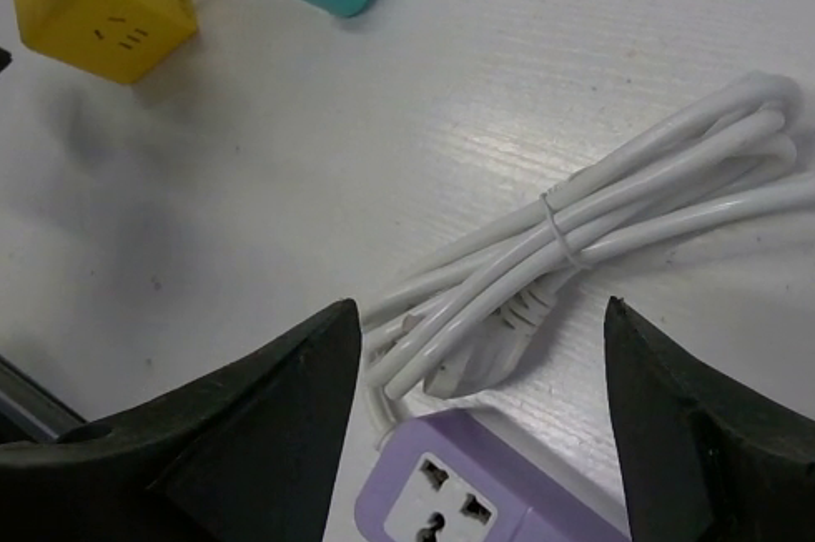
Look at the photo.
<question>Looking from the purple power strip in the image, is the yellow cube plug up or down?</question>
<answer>Up</answer>
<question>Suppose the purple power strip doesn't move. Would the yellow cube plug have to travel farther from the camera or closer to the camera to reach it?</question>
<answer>Closer</answer>
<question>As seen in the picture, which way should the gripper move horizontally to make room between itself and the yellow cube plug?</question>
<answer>Right</answer>
